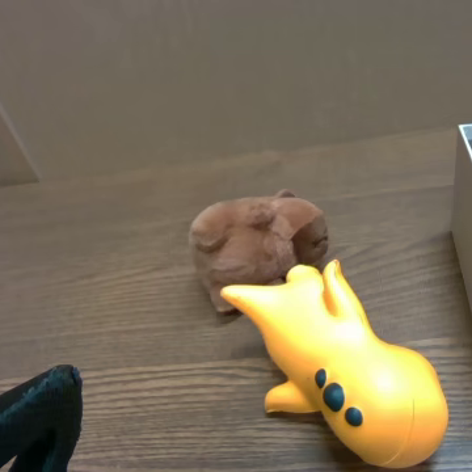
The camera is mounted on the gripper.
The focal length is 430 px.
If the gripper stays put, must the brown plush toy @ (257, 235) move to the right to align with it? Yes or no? yes
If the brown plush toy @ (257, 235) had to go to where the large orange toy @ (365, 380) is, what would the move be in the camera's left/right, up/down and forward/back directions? 0.06 m to the right, 0.07 m down and 0.12 m back
